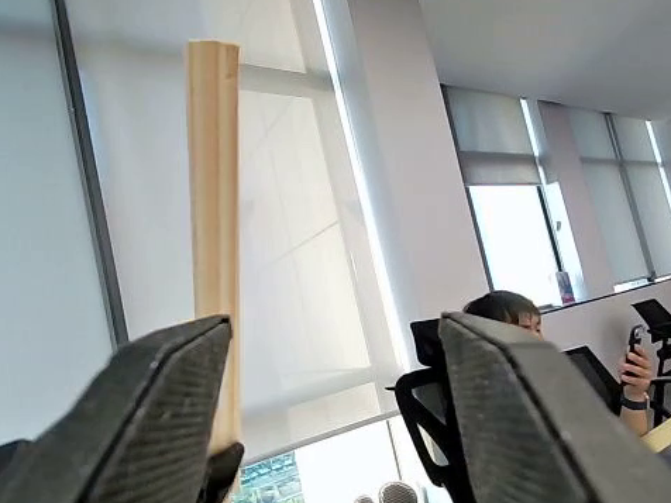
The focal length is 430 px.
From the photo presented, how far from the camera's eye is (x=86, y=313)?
4.393ft

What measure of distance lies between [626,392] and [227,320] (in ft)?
4.117

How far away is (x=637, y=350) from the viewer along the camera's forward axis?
1030 mm

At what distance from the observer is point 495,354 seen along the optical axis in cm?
7.0

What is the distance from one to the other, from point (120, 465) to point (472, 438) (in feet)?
0.198

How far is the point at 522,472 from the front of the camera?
0.060 meters

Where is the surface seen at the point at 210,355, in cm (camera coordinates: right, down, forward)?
(-2.5, 2.1, 8.4)

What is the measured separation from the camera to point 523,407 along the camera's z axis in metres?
0.060

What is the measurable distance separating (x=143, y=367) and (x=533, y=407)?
0.198 ft

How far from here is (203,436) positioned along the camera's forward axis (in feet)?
0.263

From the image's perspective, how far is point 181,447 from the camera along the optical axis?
70mm

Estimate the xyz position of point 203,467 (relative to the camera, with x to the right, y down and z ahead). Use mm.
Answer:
(-26, 42, 80)

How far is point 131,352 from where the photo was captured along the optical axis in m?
0.073

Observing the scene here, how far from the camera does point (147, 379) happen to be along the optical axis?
0.214 feet

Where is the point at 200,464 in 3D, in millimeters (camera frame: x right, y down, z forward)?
(-26, 41, 78)

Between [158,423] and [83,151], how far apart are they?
165.0 cm
